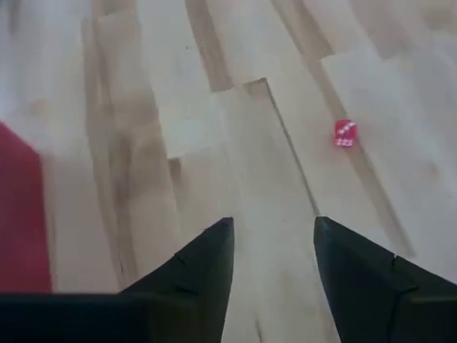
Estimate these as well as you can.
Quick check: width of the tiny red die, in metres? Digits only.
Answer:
0.015
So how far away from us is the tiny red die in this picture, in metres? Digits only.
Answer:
0.198
